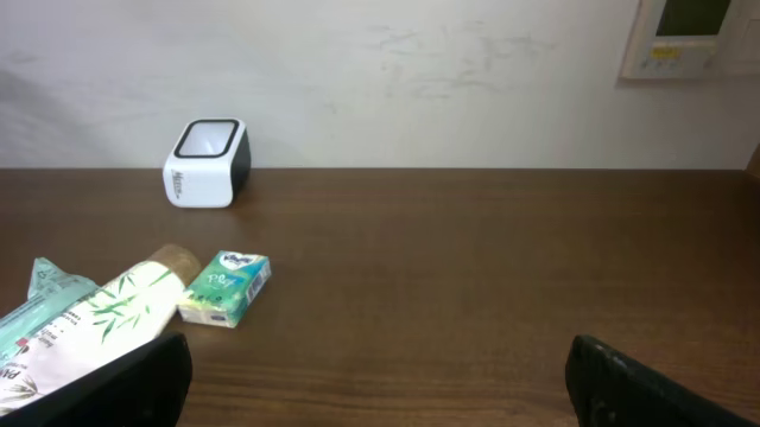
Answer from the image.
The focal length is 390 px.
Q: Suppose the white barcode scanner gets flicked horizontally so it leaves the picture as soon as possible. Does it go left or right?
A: left
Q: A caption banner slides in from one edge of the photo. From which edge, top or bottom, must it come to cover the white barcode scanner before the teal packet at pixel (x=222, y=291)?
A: top
